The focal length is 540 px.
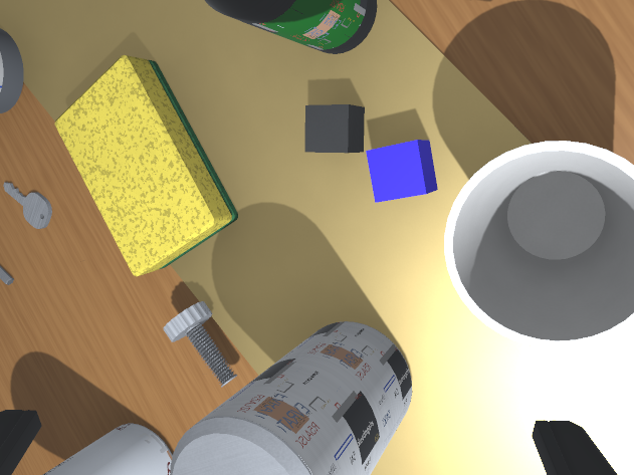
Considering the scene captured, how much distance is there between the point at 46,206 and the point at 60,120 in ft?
0.268

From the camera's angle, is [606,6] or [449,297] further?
[449,297]

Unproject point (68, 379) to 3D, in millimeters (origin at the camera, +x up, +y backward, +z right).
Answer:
(-106, -403, -186)

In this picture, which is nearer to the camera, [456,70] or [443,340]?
[456,70]

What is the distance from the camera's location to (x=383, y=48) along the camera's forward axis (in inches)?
10.43

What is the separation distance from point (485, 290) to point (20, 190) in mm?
346

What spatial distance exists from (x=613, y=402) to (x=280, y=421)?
0.525 feet

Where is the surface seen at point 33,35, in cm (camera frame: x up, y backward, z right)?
(13.5, -35.9, -18.9)

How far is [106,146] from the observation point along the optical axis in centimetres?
31.3

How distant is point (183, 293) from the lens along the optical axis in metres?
0.345

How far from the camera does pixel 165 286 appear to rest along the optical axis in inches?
13.79

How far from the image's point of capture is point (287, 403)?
20.2 cm

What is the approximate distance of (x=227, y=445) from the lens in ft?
0.615

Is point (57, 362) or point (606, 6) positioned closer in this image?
point (606, 6)

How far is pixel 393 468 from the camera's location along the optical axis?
0.983ft

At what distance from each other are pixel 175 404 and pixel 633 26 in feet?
1.094

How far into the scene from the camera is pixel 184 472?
0.650ft
